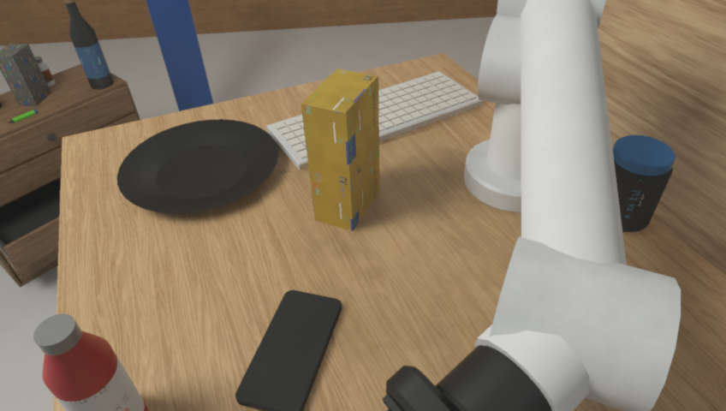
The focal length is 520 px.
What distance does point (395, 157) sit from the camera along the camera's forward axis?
818 millimetres

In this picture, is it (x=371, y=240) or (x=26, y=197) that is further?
(x=26, y=197)

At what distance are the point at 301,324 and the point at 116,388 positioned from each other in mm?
194

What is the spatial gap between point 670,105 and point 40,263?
1.839 meters

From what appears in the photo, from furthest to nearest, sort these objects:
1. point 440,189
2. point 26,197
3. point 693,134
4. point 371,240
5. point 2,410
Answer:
point 26,197, point 2,410, point 693,134, point 440,189, point 371,240

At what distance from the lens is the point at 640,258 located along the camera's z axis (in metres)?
0.646

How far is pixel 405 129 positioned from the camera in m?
0.863

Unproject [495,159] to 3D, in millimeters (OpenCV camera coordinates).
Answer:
(181, -63, 715)

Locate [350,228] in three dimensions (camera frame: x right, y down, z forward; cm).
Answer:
(-1.6, 3.0, 69.2)

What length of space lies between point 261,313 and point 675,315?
0.413 meters

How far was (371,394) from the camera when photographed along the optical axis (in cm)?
51.8

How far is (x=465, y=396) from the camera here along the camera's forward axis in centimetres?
36.2

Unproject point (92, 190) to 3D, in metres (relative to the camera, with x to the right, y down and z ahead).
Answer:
(-0.404, -0.022, 0.779)

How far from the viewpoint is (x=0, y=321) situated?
1.725 m

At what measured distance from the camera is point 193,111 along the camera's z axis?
944mm

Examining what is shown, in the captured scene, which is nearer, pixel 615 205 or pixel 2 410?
pixel 615 205

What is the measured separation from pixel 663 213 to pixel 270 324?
76.8 centimetres

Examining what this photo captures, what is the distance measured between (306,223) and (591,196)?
0.386 metres

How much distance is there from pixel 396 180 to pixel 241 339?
12.98 inches

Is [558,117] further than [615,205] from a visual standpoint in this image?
Yes

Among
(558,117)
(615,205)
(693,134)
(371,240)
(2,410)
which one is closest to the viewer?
(615,205)

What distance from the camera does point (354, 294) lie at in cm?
61.4

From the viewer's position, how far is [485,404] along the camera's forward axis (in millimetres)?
355
